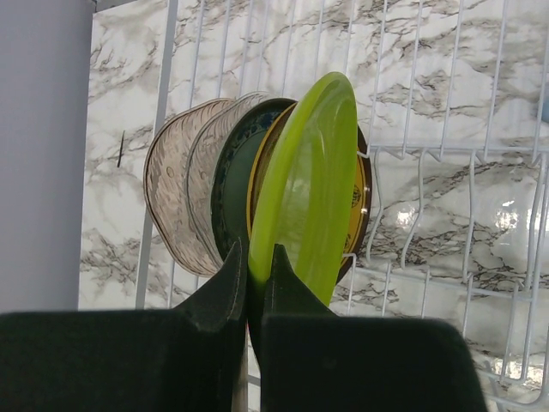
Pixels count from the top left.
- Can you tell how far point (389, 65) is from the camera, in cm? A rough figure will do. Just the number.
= 31
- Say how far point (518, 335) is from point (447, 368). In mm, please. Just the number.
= 306
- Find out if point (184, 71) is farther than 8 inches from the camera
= yes
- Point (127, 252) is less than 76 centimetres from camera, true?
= yes
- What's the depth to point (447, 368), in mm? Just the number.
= 30
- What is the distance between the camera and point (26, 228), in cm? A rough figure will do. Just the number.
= 44
